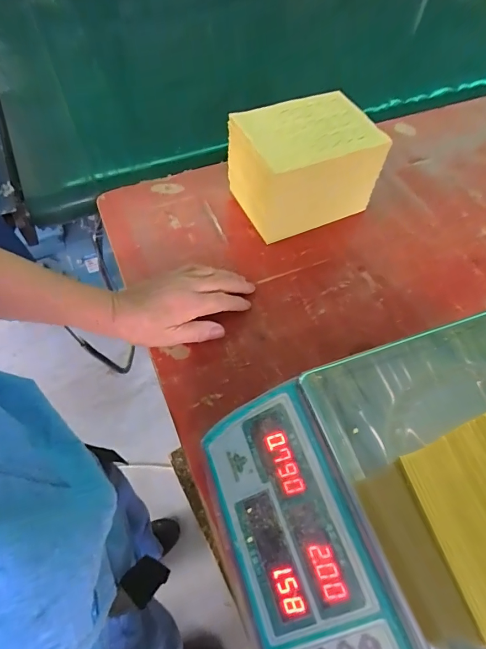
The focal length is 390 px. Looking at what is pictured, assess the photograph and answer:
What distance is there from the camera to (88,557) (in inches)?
7.76

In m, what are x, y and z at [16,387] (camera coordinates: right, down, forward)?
(-0.169, 0.047, 0.294)

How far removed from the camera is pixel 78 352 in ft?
4.367

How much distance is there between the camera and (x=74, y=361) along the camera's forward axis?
4.369 feet

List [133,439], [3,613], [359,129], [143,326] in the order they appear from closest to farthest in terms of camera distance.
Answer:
[3,613] → [143,326] → [359,129] → [133,439]

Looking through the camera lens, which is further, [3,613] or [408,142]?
[408,142]

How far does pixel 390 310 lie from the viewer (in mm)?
483

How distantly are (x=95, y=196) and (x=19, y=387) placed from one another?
1.191ft

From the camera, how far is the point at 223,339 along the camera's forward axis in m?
0.446

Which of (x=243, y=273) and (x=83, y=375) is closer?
(x=243, y=273)

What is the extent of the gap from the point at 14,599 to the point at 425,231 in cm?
57.0

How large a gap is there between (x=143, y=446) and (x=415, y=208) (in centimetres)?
101.9

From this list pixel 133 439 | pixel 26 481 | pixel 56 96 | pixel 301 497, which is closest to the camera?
pixel 26 481

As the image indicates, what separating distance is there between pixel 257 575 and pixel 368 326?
28.9 cm

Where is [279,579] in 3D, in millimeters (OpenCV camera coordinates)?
(27, 192, 297)

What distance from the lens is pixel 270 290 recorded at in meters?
0.488

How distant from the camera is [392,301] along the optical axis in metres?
0.490

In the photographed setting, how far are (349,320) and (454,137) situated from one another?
46.0cm

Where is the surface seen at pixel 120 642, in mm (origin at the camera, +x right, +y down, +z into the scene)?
(-107, 277, 344)

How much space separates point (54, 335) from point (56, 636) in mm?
1260

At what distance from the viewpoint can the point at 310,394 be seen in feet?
1.059

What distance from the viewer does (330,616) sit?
0.275 meters
